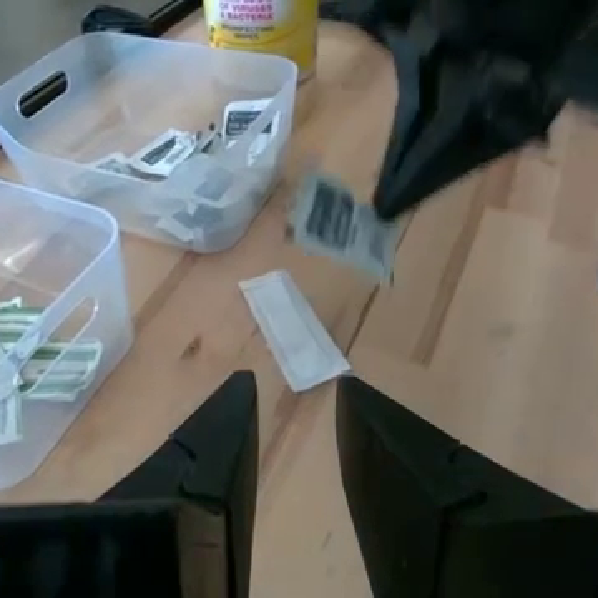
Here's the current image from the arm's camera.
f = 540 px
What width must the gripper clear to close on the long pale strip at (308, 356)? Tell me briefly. roughly 3.2 cm
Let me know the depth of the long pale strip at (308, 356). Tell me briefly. Looks like 30.6 cm.
